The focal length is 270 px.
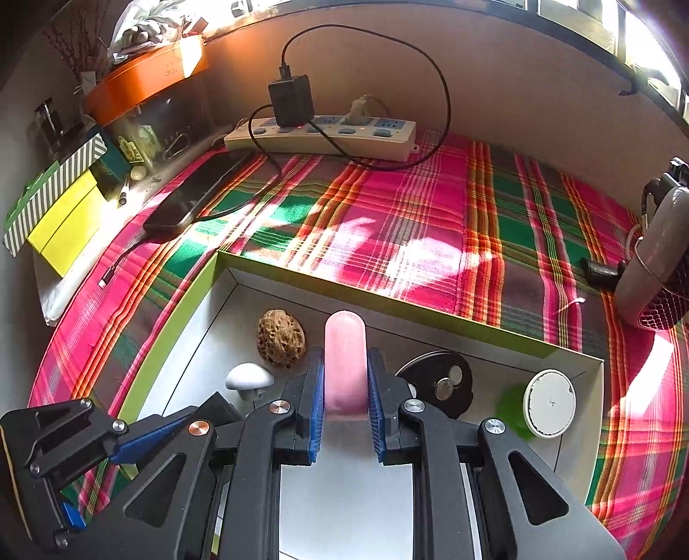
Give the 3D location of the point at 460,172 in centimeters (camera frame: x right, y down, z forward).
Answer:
(12.6, -12.5, 24.5)

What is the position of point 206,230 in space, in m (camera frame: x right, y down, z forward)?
(-0.130, -0.056, 0.225)

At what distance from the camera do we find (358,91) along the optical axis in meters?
0.310

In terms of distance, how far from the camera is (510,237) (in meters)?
0.190

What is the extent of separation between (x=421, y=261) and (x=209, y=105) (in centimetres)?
49.6

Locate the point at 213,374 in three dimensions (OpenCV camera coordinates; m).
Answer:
(-0.079, 0.052, 0.143)

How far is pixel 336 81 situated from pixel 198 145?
0.897 feet

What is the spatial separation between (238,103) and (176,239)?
0.339 meters

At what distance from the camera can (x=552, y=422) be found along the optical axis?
0.081 metres

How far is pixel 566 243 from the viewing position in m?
0.182

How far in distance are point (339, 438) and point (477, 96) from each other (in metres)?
0.395

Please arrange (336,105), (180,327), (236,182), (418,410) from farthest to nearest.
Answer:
(336,105), (236,182), (180,327), (418,410)

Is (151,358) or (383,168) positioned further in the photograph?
(383,168)

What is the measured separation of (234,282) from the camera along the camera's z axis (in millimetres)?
176

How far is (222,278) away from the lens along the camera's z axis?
163 millimetres

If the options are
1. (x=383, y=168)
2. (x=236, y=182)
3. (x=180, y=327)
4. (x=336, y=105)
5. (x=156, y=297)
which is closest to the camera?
(x=180, y=327)

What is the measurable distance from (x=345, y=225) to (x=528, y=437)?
195 mm

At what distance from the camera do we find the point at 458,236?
19.2 centimetres

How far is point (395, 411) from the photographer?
76 millimetres

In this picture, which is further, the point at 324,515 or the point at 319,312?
the point at 319,312

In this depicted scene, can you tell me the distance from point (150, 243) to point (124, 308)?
0.079m

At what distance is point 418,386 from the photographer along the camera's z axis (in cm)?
11.0

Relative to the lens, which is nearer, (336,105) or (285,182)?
(285,182)
